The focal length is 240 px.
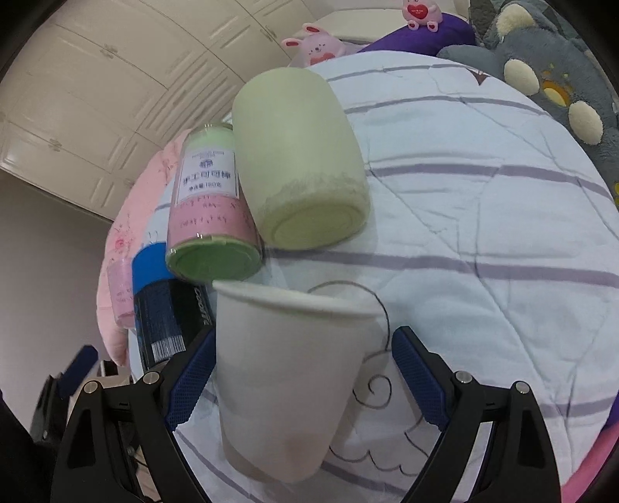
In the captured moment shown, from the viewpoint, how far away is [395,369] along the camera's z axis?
10.4 cm

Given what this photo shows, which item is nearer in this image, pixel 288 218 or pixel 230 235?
pixel 288 218

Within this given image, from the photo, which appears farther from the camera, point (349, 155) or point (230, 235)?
point (230, 235)

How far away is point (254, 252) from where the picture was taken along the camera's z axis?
149 millimetres

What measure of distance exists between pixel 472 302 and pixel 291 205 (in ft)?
0.32

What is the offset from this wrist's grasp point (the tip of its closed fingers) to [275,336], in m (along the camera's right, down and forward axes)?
(-0.011, -0.013, -0.051)

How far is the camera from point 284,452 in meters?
0.08

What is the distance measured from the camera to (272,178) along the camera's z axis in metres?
0.10

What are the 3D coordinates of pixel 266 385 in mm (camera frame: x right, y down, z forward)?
(-15, 46, 81)

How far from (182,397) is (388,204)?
0.14 meters

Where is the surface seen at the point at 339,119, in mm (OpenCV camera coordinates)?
(18, -78, 110)

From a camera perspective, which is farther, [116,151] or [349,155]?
[116,151]

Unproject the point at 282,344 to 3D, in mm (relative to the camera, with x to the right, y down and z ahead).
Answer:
(-8, 27, 78)

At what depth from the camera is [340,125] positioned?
0.11 m

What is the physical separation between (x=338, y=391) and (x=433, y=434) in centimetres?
5.7

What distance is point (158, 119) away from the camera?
1235 millimetres

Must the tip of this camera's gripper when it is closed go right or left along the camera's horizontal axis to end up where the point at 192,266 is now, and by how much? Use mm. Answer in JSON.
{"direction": "left", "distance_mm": 75}

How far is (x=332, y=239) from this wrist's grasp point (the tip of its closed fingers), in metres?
0.05

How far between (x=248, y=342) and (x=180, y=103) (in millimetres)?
1868

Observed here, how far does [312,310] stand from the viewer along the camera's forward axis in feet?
0.25

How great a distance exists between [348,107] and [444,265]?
0.493 ft

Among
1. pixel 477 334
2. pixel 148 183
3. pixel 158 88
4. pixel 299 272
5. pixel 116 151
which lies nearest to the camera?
pixel 477 334

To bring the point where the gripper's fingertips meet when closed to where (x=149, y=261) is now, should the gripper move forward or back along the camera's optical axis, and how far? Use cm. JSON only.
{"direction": "forward", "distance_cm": 3.5}

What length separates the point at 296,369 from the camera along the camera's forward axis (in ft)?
0.26

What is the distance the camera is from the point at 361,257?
0.13 meters

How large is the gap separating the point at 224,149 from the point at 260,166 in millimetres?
76

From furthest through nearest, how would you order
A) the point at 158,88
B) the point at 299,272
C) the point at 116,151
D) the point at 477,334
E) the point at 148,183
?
the point at 116,151, the point at 158,88, the point at 148,183, the point at 299,272, the point at 477,334
